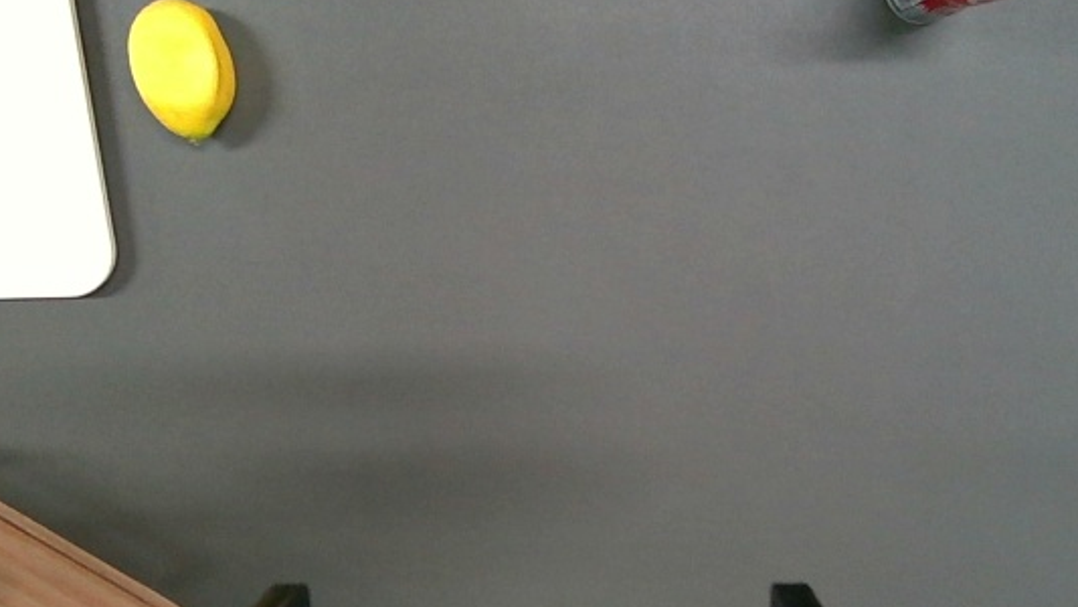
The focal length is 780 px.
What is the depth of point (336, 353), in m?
0.566
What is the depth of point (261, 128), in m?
0.527
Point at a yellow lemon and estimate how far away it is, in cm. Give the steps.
Pixel: (178, 55)
Endpoints: (138, 91), (226, 46)
Span in the image = sqrt((226 - 138)**2 + (91 - 46)**2) = 99 px
Real span ~ 6.0 cm
Distance from the camera = focal length * real span / span in the image = 780 * 6.0 / 99 = 47.3 cm
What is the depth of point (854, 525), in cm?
60.9
